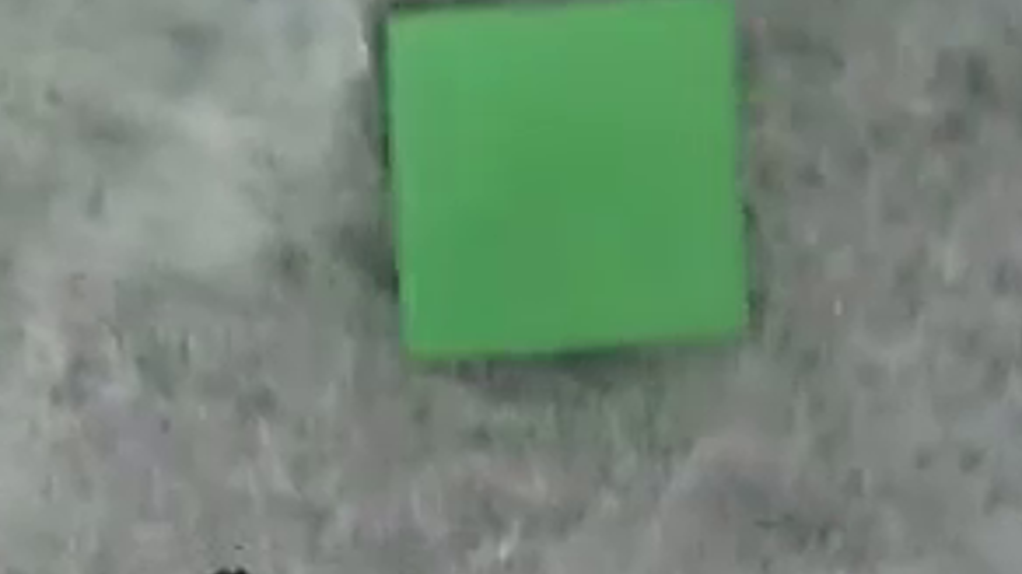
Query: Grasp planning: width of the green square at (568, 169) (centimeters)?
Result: roughly 3.7 centimeters
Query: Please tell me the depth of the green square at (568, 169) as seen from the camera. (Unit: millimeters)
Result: Estimated at 163 millimeters.
